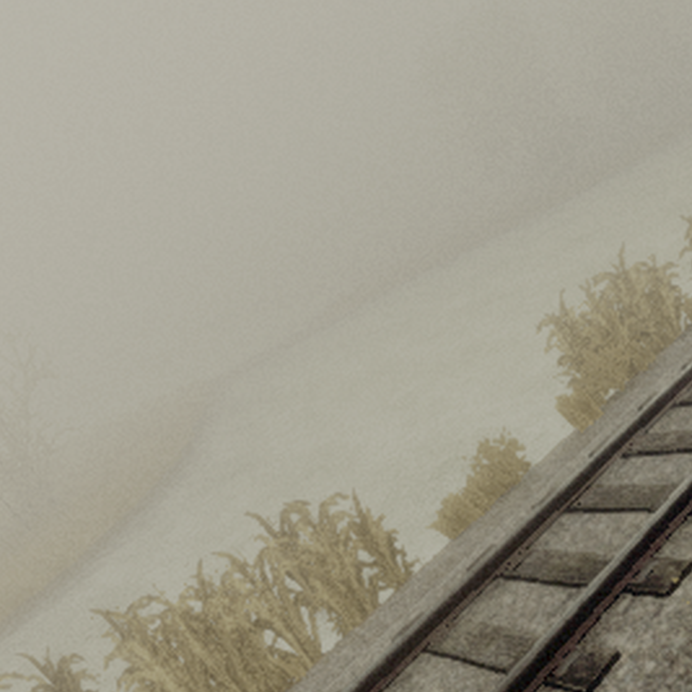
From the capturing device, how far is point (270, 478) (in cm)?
2014

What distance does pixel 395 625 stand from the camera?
7.75 meters

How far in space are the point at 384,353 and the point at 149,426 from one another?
48.5 ft

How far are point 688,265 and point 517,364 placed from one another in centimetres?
481

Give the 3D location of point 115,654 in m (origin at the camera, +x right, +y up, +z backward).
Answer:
(-2.58, -3.62, -10.34)

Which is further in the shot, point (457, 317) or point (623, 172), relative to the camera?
point (623, 172)

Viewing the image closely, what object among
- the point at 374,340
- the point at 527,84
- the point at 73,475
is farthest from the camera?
the point at 527,84

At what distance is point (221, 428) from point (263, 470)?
10.1 m

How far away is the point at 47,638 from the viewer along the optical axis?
17173 millimetres

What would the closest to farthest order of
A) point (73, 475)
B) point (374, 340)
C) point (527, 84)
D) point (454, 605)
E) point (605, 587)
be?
point (605, 587), point (454, 605), point (374, 340), point (73, 475), point (527, 84)

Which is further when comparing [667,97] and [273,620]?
[667,97]

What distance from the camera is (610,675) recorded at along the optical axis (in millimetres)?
5227

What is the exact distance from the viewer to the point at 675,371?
32.0ft

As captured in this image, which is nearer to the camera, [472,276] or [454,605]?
[454,605]

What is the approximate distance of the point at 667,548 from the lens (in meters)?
6.23

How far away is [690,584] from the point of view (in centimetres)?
560

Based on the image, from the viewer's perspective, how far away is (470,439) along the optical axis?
15.0 metres
